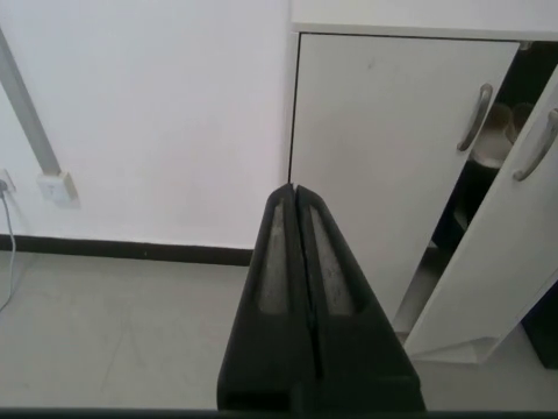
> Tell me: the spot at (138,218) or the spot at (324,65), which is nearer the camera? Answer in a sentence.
The spot at (324,65) sits closer.
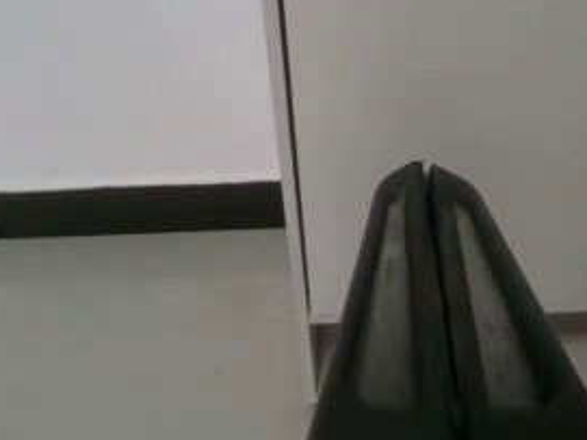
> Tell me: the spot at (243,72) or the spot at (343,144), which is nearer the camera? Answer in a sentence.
The spot at (343,144) sits closer.
